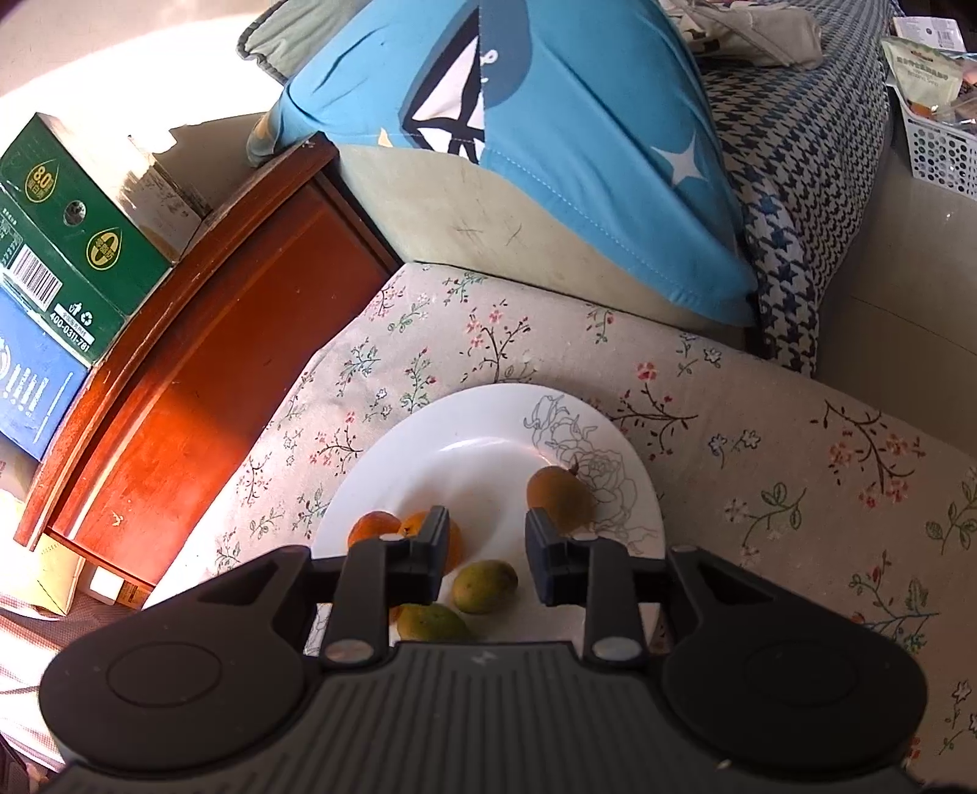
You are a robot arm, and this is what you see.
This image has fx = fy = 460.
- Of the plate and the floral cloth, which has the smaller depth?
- the floral cloth
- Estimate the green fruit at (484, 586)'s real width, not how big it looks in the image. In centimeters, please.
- 2.9 centimetres
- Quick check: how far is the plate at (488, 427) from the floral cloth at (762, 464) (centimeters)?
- 14.1 centimetres
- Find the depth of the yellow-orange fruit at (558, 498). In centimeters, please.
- 18.6 centimetres
